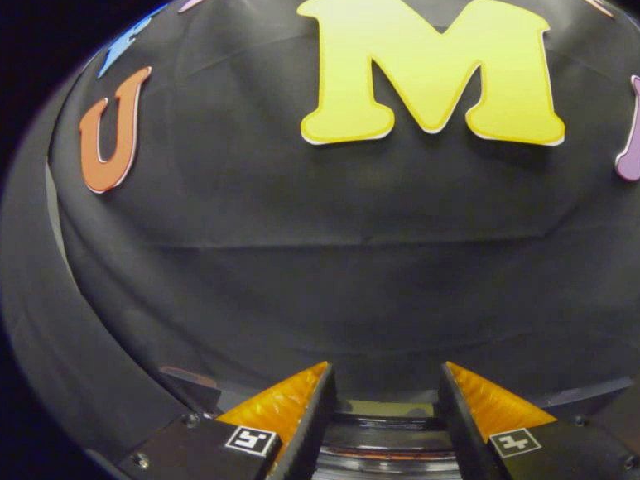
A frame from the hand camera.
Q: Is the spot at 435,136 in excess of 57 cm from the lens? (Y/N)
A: N.
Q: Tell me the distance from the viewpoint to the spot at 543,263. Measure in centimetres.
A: 36.4
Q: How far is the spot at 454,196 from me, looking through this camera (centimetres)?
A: 34.0
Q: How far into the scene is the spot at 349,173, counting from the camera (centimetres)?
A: 35.6
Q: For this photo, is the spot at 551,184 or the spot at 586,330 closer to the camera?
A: spot at 551,184
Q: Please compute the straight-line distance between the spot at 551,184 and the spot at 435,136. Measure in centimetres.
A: 21.4
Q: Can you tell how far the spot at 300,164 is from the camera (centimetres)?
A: 36.3
